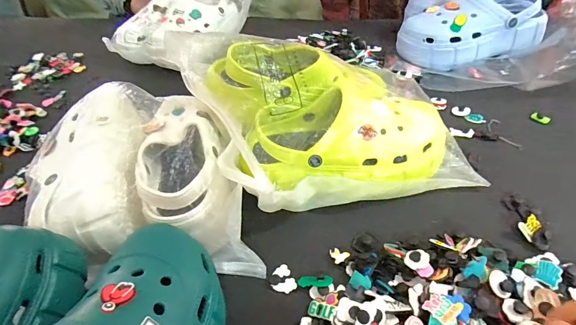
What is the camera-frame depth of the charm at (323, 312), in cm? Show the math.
Opposite edges: (308, 307), (335, 314)
Actual size across the view ≈ 2.7 cm
Apparent size = √((335 - 308)² + (314 - 307)²) = 28 px
Focal length ≈ 340 px
Distance = focal length · actual size / apparent size = 340 · 2.7 / 28 = 32.8 cm
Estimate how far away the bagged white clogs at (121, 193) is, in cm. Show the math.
Opposite edges: (28, 185), (241, 186)
Actual size across the view ≈ 26.2 cm
Apparent size = √((241 - 28)² + (186 - 185)²) = 213 px
Distance = focal length · actual size / apparent size = 340 · 26.2 / 213 = 41.8 cm
